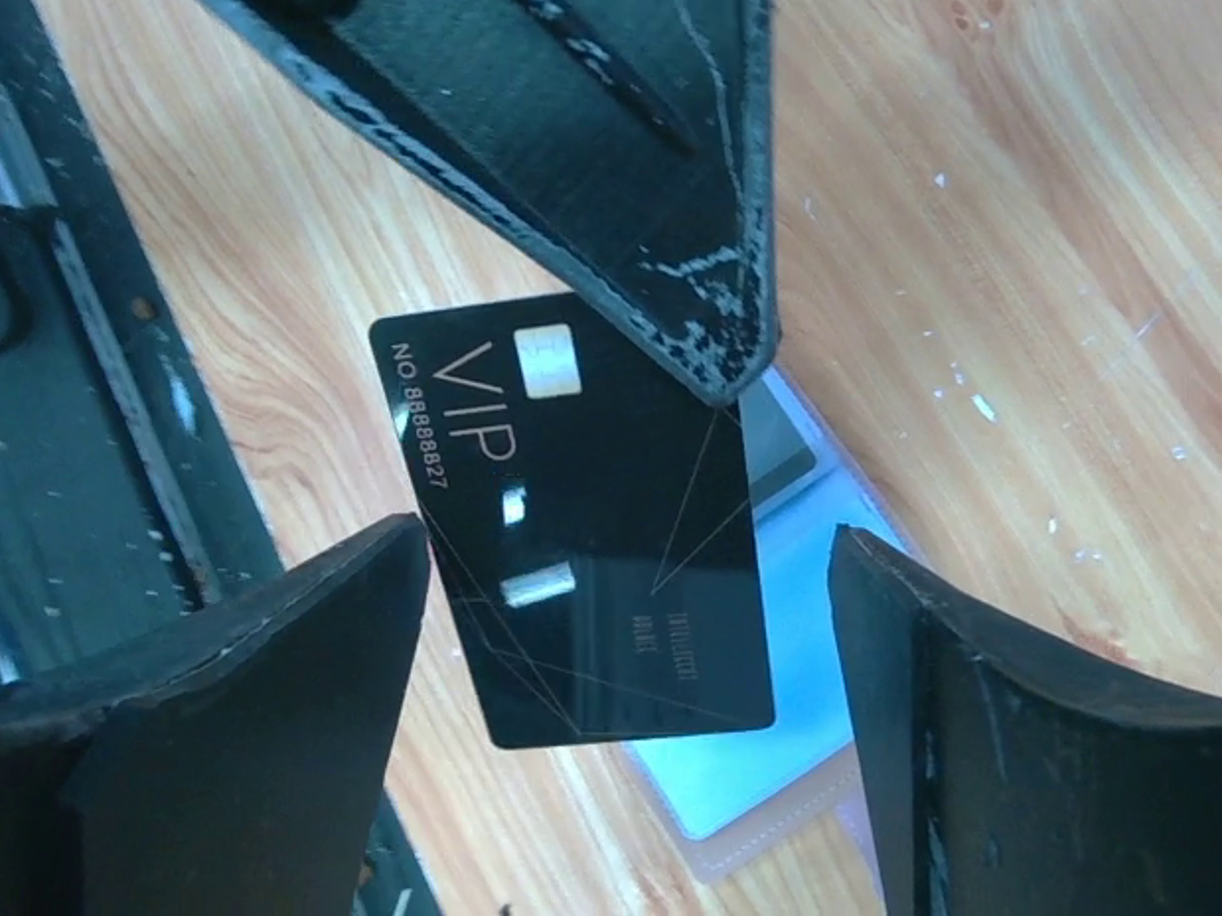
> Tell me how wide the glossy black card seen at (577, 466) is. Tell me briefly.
My estimate is 51 millimeters.
